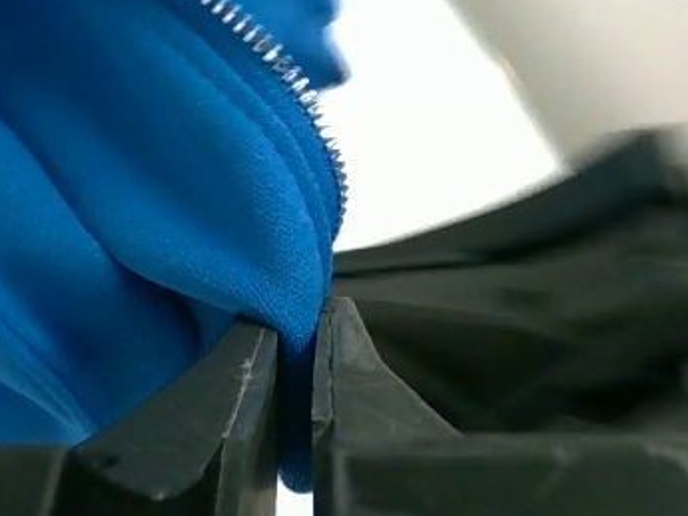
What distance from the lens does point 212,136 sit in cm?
13.8

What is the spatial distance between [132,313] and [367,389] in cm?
6.8

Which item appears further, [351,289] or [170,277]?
[351,289]

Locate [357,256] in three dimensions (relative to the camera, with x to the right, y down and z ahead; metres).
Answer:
(0.004, -0.001, 0.223)

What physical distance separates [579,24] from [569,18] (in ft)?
0.037

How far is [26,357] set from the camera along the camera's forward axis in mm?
150

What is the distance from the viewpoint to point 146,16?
0.140 m

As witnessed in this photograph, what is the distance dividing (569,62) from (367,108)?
1.002 feet

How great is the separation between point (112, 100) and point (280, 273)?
0.048 meters

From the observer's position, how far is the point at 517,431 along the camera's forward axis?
0.221m

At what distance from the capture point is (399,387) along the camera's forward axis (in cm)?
9.9

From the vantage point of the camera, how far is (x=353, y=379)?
10.1 centimetres

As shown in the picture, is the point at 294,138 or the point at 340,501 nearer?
the point at 340,501

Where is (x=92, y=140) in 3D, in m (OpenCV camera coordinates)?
(-0.048, -0.023, 0.148)

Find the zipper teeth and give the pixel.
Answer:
[228, 10]

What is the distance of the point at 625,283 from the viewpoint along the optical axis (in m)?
0.191

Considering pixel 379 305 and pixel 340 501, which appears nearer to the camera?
pixel 340 501

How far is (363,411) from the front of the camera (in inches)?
3.54
